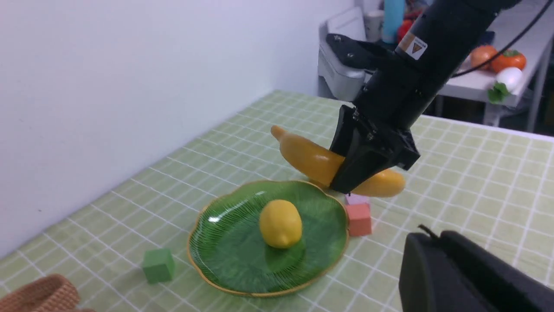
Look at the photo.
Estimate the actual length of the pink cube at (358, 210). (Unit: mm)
About 47 mm
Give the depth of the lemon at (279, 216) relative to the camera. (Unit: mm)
About 565 mm
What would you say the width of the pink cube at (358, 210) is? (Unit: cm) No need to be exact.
About 3 cm
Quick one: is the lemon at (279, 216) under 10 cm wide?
Yes
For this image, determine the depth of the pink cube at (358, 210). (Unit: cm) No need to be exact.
About 58 cm
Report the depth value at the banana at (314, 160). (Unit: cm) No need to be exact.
About 41 cm
